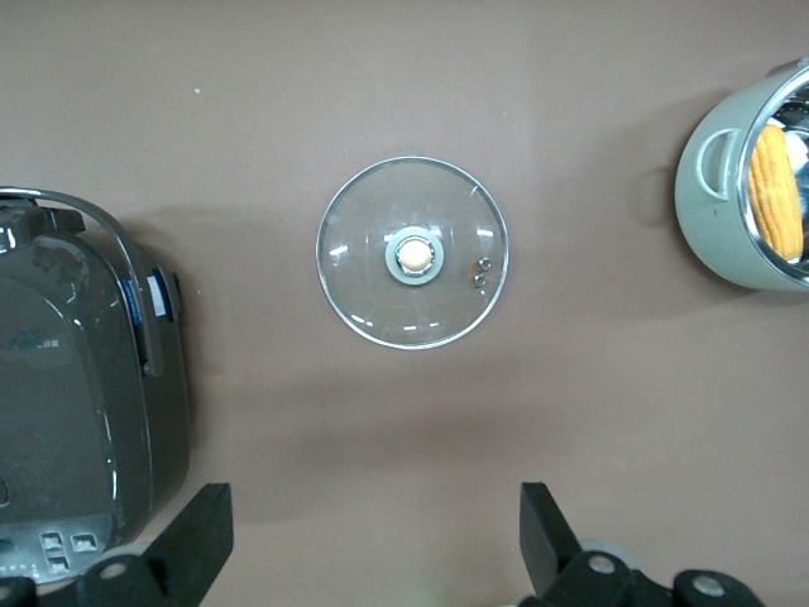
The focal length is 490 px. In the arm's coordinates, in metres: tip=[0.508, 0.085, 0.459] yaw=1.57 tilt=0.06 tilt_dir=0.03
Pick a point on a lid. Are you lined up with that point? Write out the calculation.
Lid: pixel (411, 253)
Spot straight below the gripper: (399, 304)
Error right in the picture ≈ 0.016 m
Error up in the picture ≈ 0.066 m
Picture right, in the arm's axes = (cos(yaw), sin(yaw)) = (cos(1.57), sin(1.57)) = (0.001, 1.000)
Picture up, in the arm's axes = (-sin(yaw), cos(yaw)) = (-1.000, 0.001)
Move = error right × picture right + error up × picture up = 0.016 × (0.001, 1.000) + 0.066 × (-1.000, 0.001) = (-0.066, 0.016) m
Target = tip + move = (0.508, 0.085) + (-0.066, 0.016) = (0.442, 0.101) m
Length of the move = √((-0.066)² + 0.016²) = 0.068 m
Lined up (within 0.02 m)? 0.068 ≥ 0.02, so no
